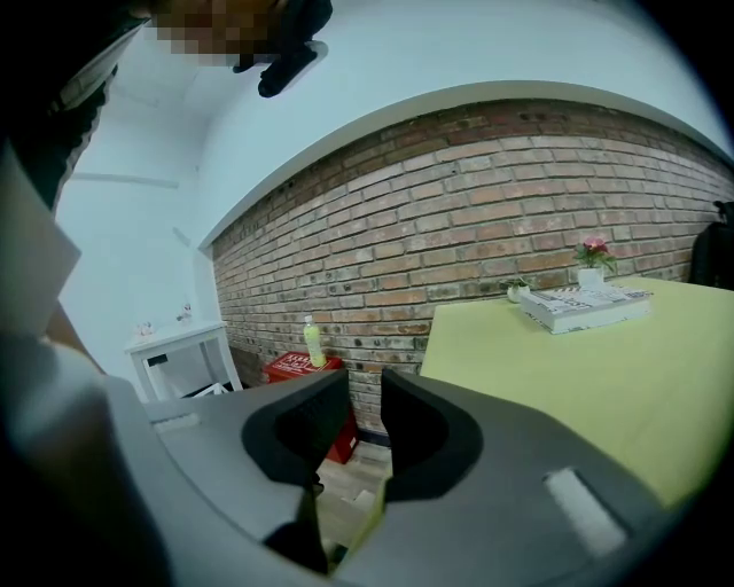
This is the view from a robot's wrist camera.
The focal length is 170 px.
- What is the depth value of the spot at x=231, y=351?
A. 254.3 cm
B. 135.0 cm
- B.
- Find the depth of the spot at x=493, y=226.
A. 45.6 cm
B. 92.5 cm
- A.
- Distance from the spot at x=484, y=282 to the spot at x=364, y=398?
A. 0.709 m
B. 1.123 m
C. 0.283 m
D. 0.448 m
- A.
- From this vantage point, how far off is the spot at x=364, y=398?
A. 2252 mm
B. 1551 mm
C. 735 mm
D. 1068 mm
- C.
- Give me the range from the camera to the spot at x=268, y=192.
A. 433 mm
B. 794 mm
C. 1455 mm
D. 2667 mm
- B.
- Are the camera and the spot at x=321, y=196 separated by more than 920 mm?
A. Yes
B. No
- B.
